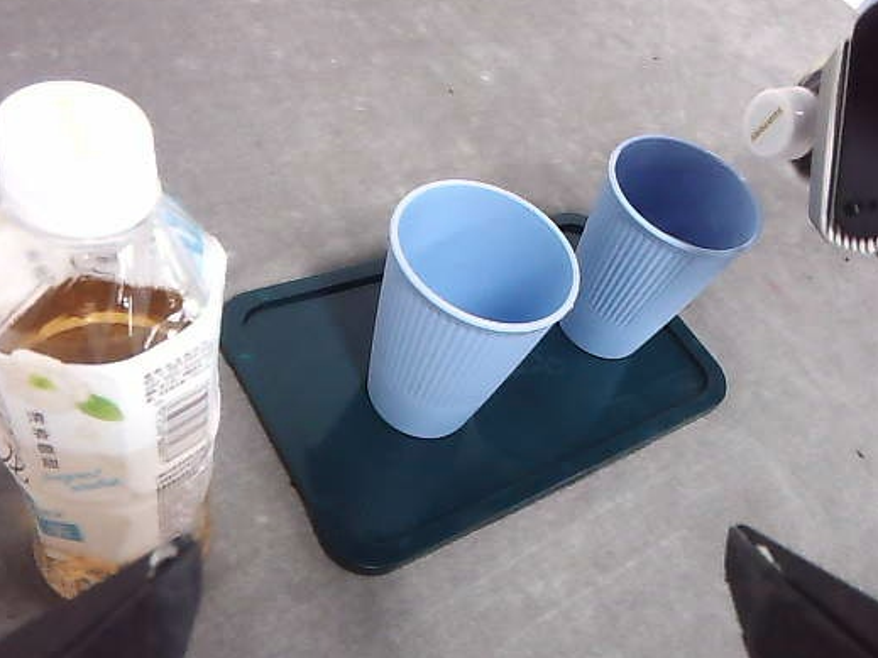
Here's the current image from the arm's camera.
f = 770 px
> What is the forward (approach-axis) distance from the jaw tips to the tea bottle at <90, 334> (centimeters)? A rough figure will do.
6 cm.
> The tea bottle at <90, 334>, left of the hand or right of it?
Left.
